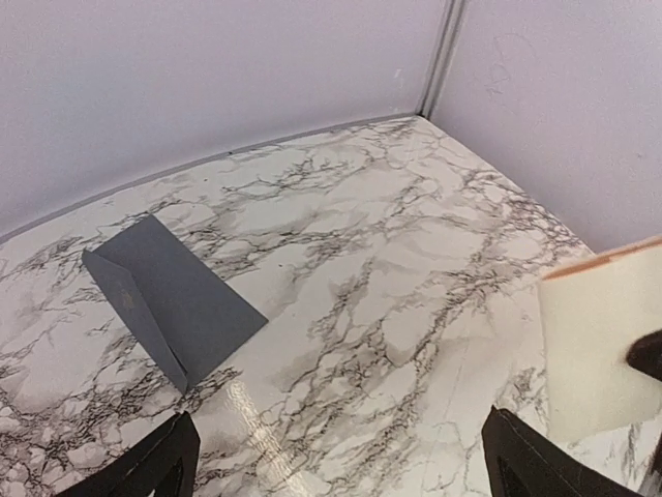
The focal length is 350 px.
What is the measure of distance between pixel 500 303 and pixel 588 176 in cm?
34.9

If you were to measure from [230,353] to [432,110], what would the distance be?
69.4cm

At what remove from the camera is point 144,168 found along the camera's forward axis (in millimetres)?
465

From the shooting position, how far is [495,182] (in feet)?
1.867

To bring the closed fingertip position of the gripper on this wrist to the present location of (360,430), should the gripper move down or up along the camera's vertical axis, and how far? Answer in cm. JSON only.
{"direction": "down", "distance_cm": 9.6}

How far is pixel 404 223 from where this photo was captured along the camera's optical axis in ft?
1.499

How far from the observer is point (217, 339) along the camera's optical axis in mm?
311

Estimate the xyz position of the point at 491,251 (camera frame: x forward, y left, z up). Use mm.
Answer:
(446, -211, 6)

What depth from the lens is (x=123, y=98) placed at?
376 millimetres

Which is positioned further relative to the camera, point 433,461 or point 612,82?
point 612,82

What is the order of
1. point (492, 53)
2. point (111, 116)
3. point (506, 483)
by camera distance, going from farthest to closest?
point (492, 53), point (111, 116), point (506, 483)

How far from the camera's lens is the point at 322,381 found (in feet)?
0.981

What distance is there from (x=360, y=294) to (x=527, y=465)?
0.999 feet

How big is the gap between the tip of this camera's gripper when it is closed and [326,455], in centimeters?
19.6

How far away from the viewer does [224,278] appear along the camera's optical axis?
35.9 cm

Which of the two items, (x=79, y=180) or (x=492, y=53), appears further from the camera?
(x=492, y=53)

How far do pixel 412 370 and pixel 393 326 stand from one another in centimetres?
5.0

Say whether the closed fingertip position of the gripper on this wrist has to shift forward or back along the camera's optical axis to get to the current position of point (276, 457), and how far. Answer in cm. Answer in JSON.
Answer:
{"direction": "forward", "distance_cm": 15.5}

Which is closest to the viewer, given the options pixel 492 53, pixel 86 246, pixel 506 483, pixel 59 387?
pixel 506 483

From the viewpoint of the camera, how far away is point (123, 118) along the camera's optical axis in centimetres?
39.5

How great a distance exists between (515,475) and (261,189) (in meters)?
0.444

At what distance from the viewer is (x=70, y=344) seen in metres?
0.274

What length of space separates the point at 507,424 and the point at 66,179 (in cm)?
55.5

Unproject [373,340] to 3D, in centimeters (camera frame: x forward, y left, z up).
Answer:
(33.5, -3.6, -8.3)

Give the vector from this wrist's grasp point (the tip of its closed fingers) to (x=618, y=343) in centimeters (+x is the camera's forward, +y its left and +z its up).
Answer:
(2.1, -12.0, 1.6)

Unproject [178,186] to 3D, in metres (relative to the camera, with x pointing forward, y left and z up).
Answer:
(0.447, 0.222, 0.096)

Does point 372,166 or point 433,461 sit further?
point 372,166
